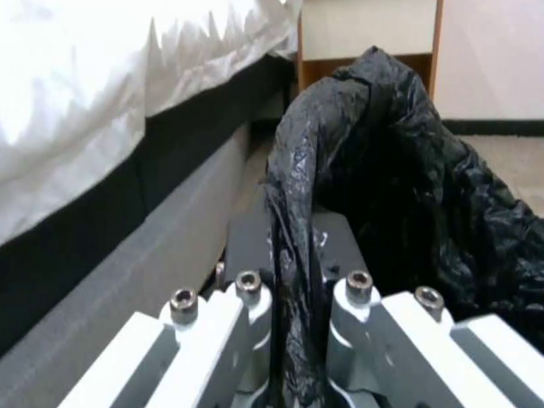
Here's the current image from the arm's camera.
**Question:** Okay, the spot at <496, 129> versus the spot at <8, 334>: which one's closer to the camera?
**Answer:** the spot at <8, 334>

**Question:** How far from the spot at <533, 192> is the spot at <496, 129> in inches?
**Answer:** about 14.8 in

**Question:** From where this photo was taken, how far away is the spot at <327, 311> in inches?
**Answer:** about 3.8 in

